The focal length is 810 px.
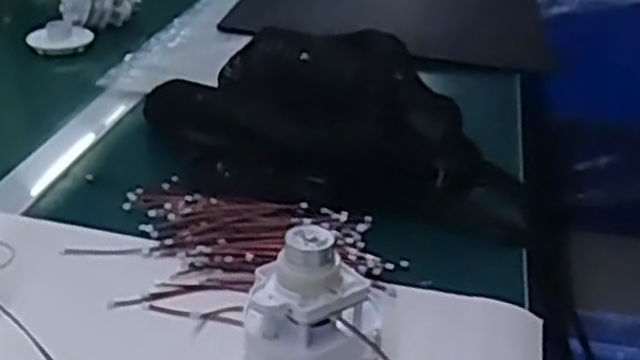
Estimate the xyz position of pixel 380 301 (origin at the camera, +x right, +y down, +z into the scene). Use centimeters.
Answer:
(3.6, 7.3, 48.4)

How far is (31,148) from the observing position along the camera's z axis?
1.456 m

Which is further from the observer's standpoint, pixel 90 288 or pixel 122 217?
pixel 122 217

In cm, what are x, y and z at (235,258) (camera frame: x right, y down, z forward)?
(-5.3, 4.9, 50.5)

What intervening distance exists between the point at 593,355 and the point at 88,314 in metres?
0.472

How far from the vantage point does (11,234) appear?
1.722 feet

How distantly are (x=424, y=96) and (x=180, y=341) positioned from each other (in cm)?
24.9

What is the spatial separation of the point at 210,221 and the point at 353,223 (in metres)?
0.097

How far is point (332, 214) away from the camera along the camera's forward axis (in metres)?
0.540

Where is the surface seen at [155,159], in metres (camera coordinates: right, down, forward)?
(-0.132, -0.016, 0.643)

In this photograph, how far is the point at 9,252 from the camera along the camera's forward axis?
51.3 cm

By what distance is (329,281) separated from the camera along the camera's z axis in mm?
384

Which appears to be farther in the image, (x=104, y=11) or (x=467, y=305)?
(x=104, y=11)

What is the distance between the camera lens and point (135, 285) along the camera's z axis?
1.576ft

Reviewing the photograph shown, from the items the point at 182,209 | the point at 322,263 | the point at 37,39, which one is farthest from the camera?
the point at 37,39

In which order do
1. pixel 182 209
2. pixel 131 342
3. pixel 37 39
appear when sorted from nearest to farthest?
pixel 131 342 < pixel 182 209 < pixel 37 39

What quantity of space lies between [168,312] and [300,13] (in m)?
0.696

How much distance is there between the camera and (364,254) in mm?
507

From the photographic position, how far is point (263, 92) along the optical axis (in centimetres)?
57.6

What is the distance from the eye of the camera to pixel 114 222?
55.4 cm

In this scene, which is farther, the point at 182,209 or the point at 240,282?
the point at 182,209

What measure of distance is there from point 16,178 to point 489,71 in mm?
991

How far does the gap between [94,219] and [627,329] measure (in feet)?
3.093
